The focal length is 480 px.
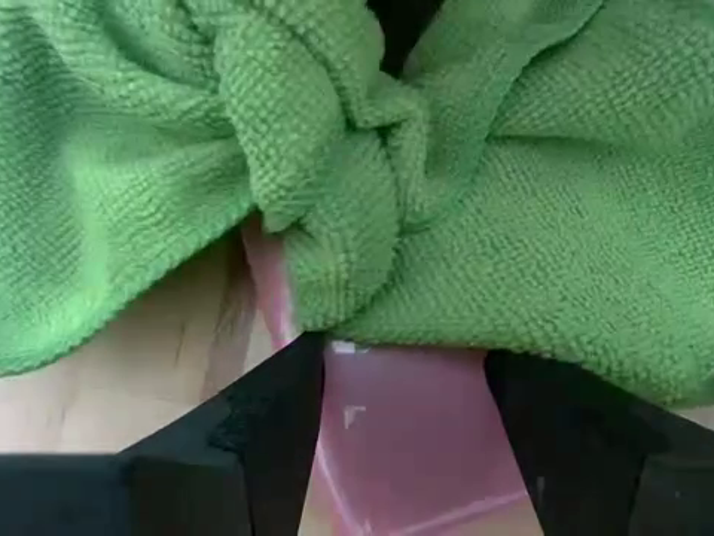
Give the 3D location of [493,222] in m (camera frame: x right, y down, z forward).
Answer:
(0.031, -0.010, 0.109)

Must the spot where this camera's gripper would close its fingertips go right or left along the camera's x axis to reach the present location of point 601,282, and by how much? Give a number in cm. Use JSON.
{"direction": "right", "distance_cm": 4.3}

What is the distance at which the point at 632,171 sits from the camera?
0.117m

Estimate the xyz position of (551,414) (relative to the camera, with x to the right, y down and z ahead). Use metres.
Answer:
(0.032, 0.024, 0.079)

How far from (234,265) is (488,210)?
0.063m

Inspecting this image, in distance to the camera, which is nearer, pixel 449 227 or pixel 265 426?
pixel 265 426

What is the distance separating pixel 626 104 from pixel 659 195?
0.024 meters

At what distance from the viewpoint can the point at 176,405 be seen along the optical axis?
11.4 cm

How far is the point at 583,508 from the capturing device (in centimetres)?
7.0

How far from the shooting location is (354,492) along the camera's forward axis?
4.14 inches

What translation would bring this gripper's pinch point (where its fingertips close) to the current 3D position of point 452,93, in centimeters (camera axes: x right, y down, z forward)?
(1.0, -6.1, 0.4)

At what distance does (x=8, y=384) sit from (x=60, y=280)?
28 mm

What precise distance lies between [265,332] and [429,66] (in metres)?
0.075

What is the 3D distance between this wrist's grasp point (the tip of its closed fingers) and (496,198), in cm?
4.1

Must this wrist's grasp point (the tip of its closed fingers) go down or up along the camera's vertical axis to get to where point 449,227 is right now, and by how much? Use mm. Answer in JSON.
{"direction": "up", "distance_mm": 29}

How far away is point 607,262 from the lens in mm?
110

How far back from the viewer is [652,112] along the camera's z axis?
114mm

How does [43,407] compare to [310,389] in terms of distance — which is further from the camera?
[43,407]

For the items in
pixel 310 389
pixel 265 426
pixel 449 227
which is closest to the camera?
pixel 265 426

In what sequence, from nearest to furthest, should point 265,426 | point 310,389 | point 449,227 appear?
1. point 265,426
2. point 310,389
3. point 449,227

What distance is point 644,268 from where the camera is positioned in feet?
0.364

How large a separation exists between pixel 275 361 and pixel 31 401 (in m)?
0.071

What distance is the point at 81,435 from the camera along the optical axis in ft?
0.376

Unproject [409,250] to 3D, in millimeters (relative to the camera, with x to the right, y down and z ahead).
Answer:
(12, -4, 108)

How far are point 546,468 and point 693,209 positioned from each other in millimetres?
78

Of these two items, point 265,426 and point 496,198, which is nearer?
point 265,426

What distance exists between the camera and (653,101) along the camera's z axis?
0.113 meters
